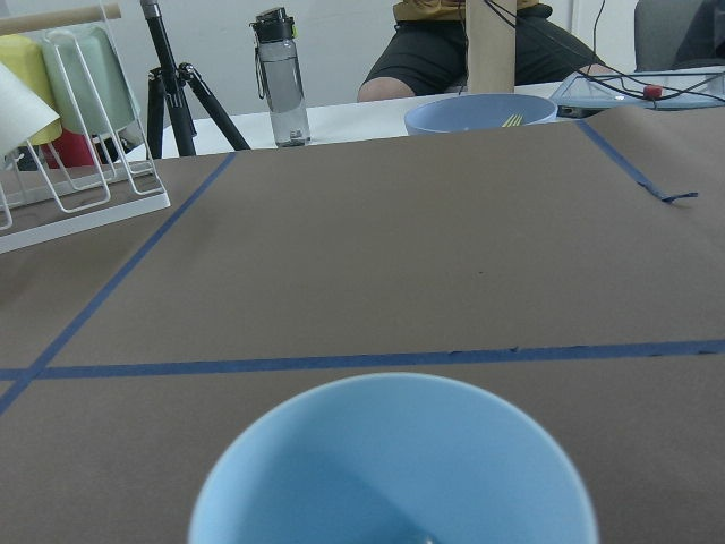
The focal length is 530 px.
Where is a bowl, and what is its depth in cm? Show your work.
Position in the image: (467, 112)
Edges: (404, 119), (554, 103)
Size in the image = sqrt((554 - 404)^2 + (119 - 103)^2) = 151 px
Real size ≈ 19.9 cm
Distance from the camera = focal length * real size / size in the image = 530 * 19.9 / 151 = 69.8 cm
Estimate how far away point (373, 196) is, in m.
0.471
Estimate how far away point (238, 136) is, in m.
0.846
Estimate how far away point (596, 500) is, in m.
0.195
